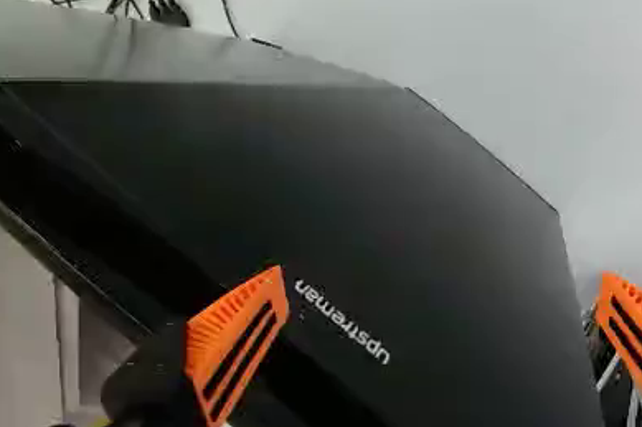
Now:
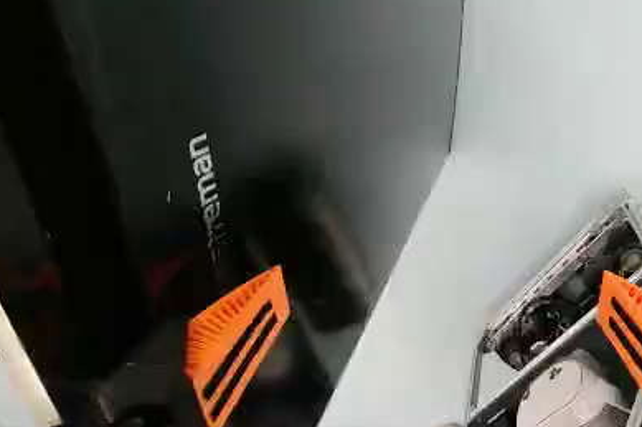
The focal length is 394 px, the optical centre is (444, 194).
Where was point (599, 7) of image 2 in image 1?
[531, 131]
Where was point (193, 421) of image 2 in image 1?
on the gripper
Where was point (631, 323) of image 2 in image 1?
on the gripper
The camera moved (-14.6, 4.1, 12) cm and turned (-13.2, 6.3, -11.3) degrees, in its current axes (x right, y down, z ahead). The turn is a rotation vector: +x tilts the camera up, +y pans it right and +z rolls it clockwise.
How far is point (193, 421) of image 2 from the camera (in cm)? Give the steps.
Match in image 1: it moves with the camera, so can't triangulate
Estimated depth ≈ 11.4 cm
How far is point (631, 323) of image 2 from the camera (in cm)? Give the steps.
Match in image 1: it moves with the camera, so can't triangulate
Estimated depth ≈ 15.1 cm
